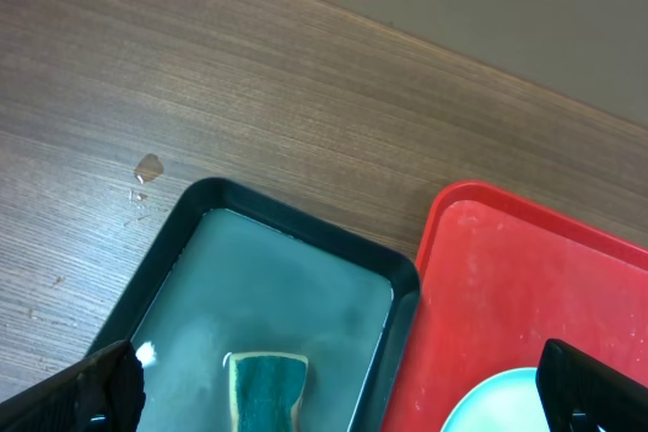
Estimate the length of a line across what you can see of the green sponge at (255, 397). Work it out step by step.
Actual size: about 4.7 cm
Edge pixels: (230, 397), (301, 397)
Size in pixels = 301 - 230 = 71 px
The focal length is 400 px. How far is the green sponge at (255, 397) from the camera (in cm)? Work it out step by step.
Distance from the camera = focal length * actual size / size in pixels = 400 * 4.7 / 71 = 26.5 cm
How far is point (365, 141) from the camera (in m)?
0.377
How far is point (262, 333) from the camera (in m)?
0.297
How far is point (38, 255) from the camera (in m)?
0.289
